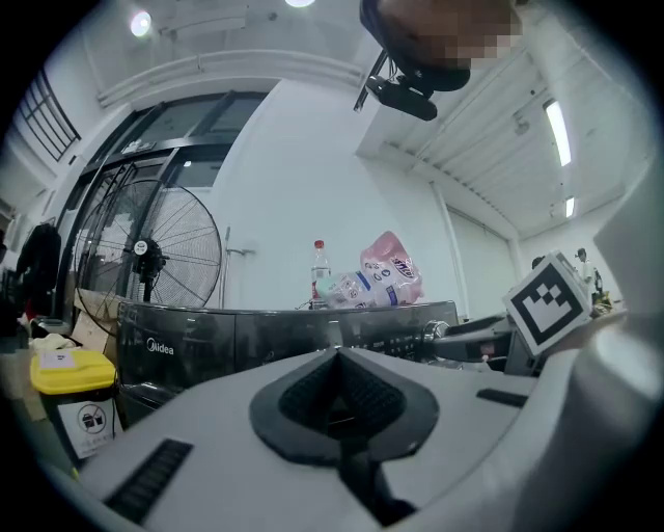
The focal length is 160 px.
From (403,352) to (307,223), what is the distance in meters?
0.987

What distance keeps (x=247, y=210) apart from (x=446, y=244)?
1.898m

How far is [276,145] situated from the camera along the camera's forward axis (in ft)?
3.777

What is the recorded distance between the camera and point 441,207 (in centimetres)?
162.4

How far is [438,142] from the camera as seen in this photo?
1.340 m

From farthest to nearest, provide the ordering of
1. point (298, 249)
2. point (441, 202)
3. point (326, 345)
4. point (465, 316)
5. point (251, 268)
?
1. point (441, 202)
2. point (465, 316)
3. point (298, 249)
4. point (251, 268)
5. point (326, 345)

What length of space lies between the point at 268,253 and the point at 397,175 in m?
1.574

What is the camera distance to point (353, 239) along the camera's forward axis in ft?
3.667

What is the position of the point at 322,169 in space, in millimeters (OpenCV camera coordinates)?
(-105, -834, 1210)

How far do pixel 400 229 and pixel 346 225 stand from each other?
53.3cm

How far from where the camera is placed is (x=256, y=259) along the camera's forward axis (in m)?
0.884

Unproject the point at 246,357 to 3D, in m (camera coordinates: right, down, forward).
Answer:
(-0.093, 0.096, 0.140)

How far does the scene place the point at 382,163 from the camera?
4.893 ft

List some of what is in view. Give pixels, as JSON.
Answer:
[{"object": "clear bottle", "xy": [320, 271]}, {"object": "standing fan", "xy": [144, 249]}]

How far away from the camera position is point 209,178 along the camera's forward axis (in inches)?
51.45

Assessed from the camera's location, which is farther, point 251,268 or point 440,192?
point 440,192

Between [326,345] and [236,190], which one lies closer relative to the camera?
[326,345]

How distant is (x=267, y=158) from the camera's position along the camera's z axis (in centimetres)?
108.8
